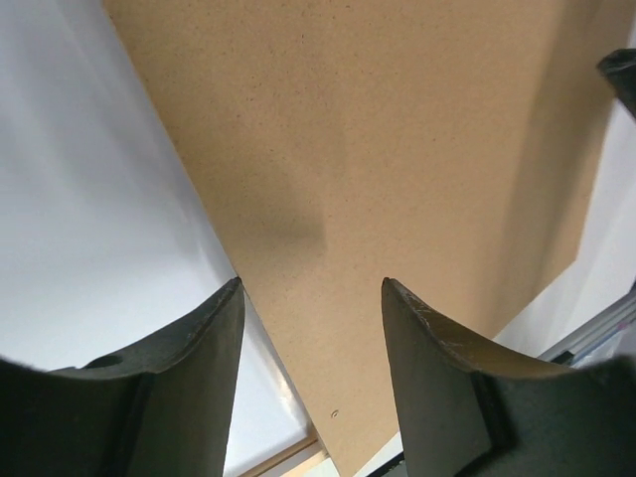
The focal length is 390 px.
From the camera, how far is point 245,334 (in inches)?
7.68

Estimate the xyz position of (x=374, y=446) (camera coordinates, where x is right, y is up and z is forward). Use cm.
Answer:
(4.3, -17.3, 32.3)

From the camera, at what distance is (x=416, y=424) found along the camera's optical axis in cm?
10.0

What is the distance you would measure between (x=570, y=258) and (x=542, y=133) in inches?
7.17

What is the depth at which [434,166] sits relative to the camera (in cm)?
21.3

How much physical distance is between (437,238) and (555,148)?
0.386ft

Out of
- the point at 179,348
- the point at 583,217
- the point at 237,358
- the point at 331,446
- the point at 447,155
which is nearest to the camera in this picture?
the point at 179,348

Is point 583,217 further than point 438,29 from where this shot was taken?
Yes

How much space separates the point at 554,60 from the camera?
232 millimetres

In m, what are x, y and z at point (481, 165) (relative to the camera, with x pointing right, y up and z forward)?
(0.097, 0.045, 0.236)

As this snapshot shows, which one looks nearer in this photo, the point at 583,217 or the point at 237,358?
the point at 237,358

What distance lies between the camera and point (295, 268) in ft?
0.62

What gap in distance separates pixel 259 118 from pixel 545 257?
30.9cm

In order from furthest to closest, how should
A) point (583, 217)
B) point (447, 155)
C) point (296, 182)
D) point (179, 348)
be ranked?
1. point (583, 217)
2. point (447, 155)
3. point (296, 182)
4. point (179, 348)

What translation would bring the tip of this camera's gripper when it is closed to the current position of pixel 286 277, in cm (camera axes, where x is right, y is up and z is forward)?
(-1.5, -0.1, 3.7)

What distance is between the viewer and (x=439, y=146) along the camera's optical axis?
20.8cm

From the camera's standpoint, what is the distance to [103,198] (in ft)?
0.43

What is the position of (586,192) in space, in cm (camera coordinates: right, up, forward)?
(23.0, 4.1, 33.5)

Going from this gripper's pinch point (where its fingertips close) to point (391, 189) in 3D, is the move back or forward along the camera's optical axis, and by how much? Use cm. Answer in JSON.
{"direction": "forward", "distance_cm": 5.2}

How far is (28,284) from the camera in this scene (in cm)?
13.2

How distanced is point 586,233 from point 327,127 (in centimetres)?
33.3

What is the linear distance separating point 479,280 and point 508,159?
0.10 m

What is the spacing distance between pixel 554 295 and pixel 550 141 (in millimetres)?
205

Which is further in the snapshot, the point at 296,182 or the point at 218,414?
the point at 296,182

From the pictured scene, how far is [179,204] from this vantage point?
14.8 centimetres

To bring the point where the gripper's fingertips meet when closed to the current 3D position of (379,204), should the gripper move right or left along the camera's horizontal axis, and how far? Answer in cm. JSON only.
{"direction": "right", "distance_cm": 3.1}

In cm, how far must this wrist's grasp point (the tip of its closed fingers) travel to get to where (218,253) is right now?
4.8
